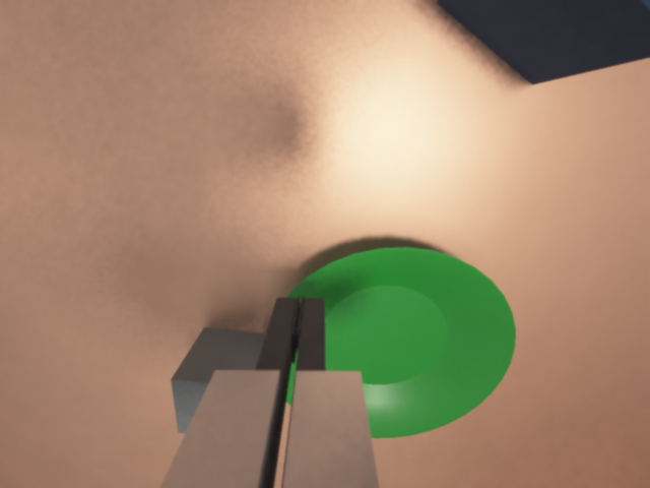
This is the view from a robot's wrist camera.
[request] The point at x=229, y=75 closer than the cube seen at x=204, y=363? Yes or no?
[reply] yes
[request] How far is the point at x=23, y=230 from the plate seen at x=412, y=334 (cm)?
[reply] 26.3
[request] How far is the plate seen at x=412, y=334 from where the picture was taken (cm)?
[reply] 19.0
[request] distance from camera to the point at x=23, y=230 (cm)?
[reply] 16.7
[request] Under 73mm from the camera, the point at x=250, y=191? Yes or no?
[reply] no
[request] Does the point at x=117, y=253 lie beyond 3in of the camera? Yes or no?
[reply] yes
